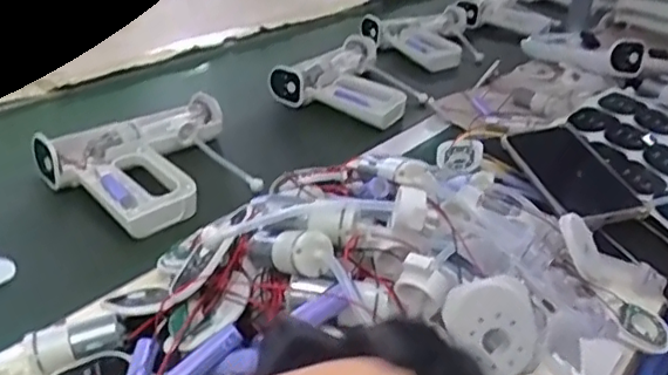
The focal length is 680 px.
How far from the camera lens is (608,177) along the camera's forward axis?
673 mm

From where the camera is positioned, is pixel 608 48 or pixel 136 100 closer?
pixel 608 48

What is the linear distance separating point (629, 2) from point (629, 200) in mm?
807

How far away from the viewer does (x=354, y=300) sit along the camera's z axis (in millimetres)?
369

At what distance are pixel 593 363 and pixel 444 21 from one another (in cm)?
85.2

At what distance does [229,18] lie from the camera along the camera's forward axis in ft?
5.491

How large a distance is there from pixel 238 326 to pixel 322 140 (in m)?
0.534

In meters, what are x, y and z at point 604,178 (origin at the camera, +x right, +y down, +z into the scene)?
(0.269, -0.009, 0.678)

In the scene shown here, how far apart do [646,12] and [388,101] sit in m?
0.636

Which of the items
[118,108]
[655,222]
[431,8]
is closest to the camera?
[655,222]

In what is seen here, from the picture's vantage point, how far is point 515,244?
16.12 inches

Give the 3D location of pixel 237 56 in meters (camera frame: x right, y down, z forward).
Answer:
(-0.163, -0.220, 1.148)

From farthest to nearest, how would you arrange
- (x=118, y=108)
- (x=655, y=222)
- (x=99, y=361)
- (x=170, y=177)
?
(x=118, y=108)
(x=170, y=177)
(x=655, y=222)
(x=99, y=361)

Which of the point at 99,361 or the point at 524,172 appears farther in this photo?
the point at 524,172

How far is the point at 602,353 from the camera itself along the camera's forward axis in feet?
1.697

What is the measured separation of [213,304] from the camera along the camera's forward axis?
43.3 centimetres

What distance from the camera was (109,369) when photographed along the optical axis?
1.438ft

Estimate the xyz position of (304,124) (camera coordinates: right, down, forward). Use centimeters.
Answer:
(-4.1, -8.6, 93.8)

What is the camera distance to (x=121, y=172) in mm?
682

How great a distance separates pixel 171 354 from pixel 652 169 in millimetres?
510

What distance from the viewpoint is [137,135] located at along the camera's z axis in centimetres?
74.4

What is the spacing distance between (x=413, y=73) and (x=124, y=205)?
64.3cm
